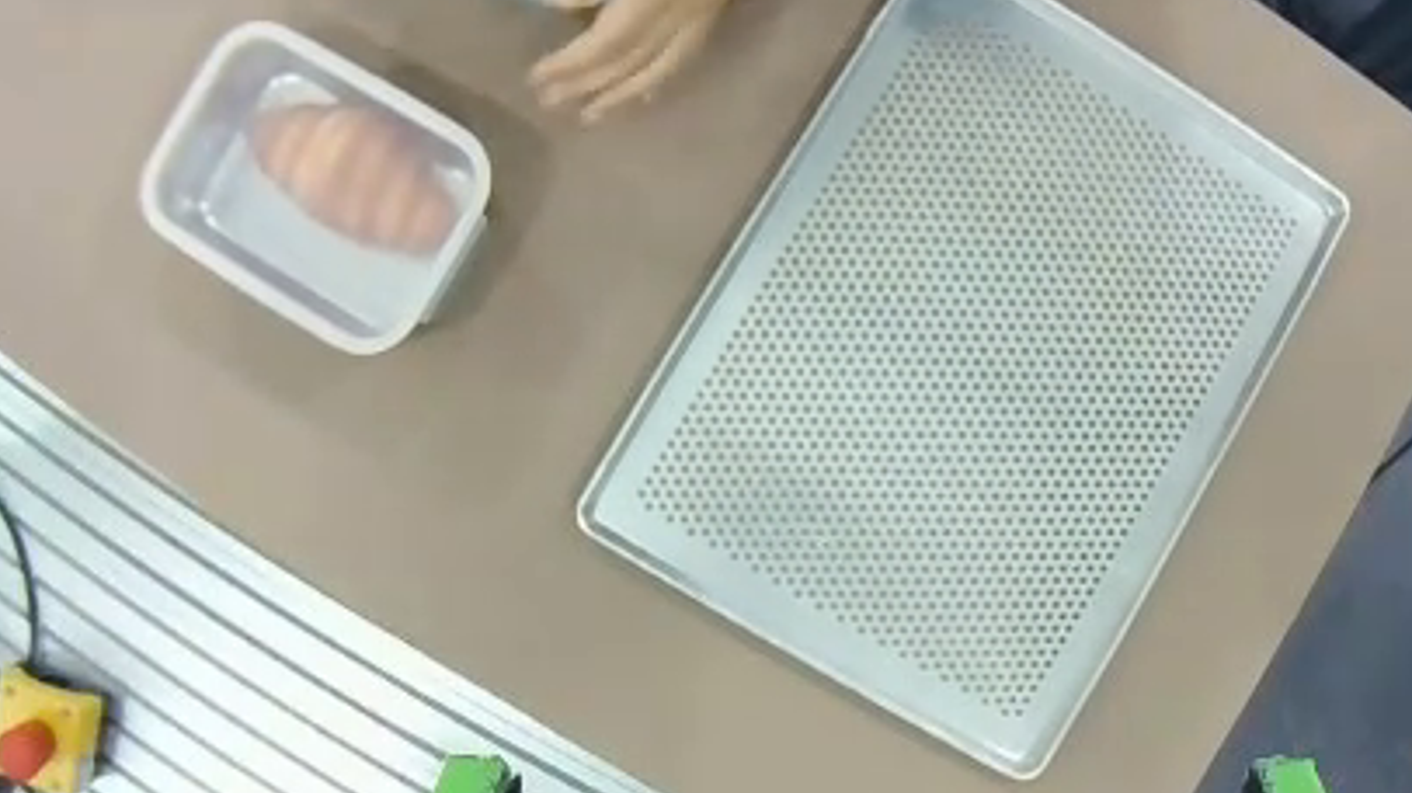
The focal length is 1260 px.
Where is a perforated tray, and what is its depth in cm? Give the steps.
Location: (923, 443)
Edge pixels: (799, 656), (1150, 64)
Size in the image = √((1150 − 799)² + (656 − 64)²) = 688 px
Actual size ≈ 40.8 cm
Depth = focal length × actual size / size in the image = 1260 × 40.8 / 688 = 74.7 cm
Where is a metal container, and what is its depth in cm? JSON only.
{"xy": [213, 203], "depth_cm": 67.1}
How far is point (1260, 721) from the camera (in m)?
1.69
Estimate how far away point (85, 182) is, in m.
0.67
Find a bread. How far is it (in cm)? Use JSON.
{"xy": [353, 165], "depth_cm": 64.5}
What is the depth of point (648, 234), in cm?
70.3
